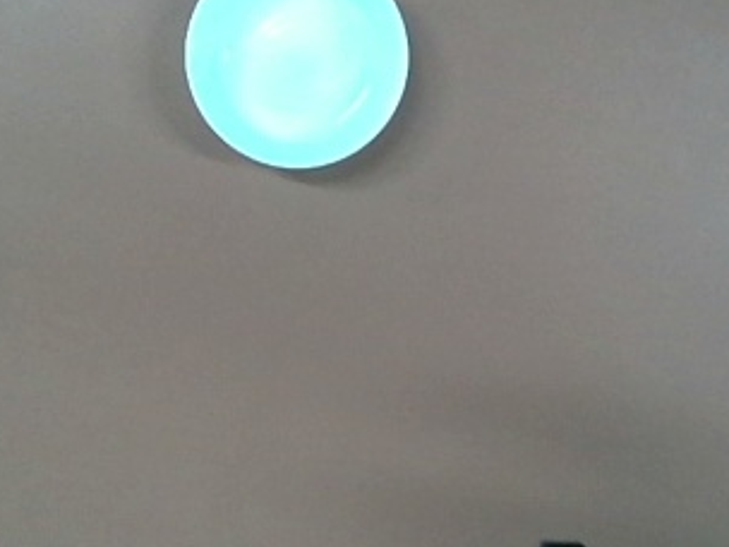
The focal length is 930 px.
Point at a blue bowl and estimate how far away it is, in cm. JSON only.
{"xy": [298, 51], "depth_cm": 53.1}
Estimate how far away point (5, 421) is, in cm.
55.7
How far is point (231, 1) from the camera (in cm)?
51.2
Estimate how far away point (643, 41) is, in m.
0.544
